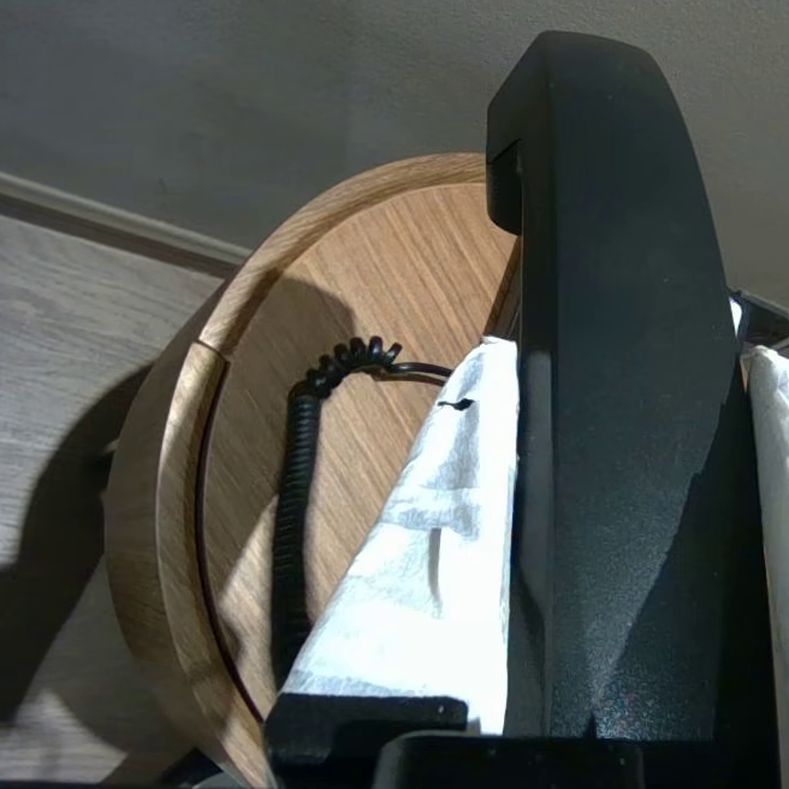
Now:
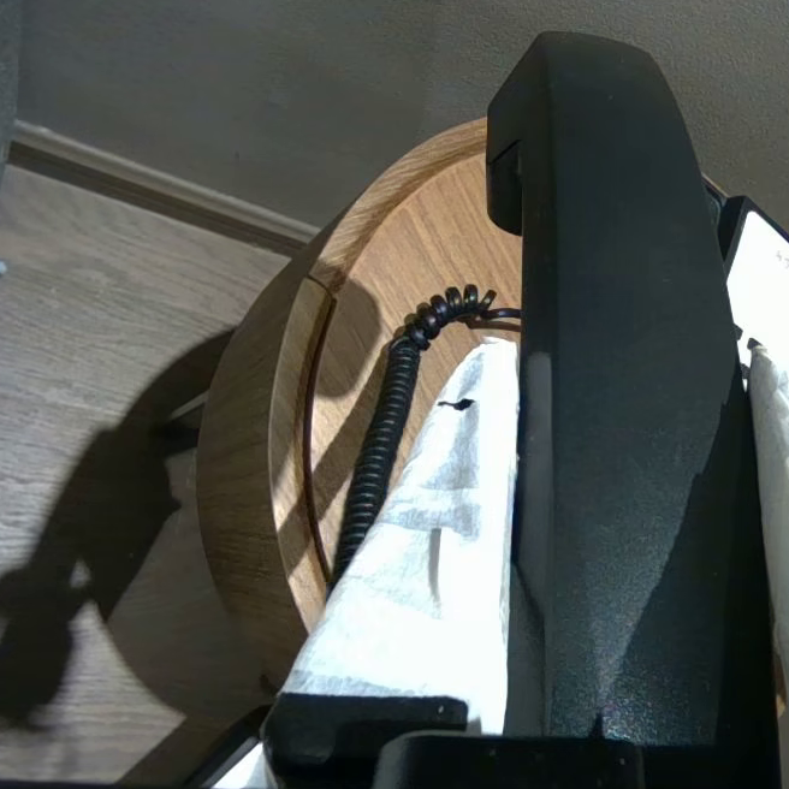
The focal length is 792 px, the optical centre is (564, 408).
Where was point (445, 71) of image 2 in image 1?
[364, 103]
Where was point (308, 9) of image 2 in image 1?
[216, 43]
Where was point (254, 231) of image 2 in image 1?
[189, 256]
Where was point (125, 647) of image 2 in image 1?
[62, 688]
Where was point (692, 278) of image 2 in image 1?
on the gripper
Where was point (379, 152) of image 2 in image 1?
[306, 179]
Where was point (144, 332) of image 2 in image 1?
[75, 363]
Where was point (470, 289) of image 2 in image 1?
[375, 341]
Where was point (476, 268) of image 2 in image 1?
[382, 319]
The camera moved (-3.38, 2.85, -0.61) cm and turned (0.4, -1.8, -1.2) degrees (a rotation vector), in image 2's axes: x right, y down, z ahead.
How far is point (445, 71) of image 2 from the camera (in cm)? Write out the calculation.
In image 1: (364, 103)
Lens distortion: small
Corrected for the turn = (364, 103) rotated by (-0.4, 1.8, 1.2) degrees = (397, 108)
Parallax in x = 397 - 445 = -48 px
Pixels from centre = 397 - 564 = -167 px
Depth = (focal length * move right - pixels from centre * move ahead) / parallax = (792 * (-3.38) - (-167) * (-0.61)) / (-48) = (-2676.96 - 101.87) / (-48) = -2778.83 / (-48) = 57.9 cm
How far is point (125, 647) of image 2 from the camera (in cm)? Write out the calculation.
In image 1: (62, 688)
Lens distortion: too large to triangulate
Depth by eye: about 80.0 cm
